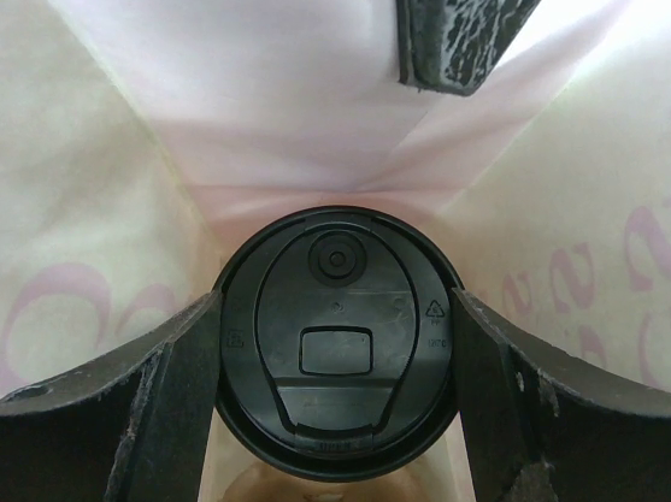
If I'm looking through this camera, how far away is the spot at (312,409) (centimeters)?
The distance between the lens and the spot at (312,409) is 13.7 centimeters.
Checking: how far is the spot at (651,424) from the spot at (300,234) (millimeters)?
A straight line from the spot at (651,424) to the spot at (300,234) would be 106 millimeters long.
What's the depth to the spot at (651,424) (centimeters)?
The spot at (651,424) sits 5.2 centimeters from the camera.
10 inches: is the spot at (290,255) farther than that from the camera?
Nope
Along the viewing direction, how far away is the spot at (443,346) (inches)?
Looking through the camera, the spot at (443,346) is about 5.5 inches away.
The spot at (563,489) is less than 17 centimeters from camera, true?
Yep
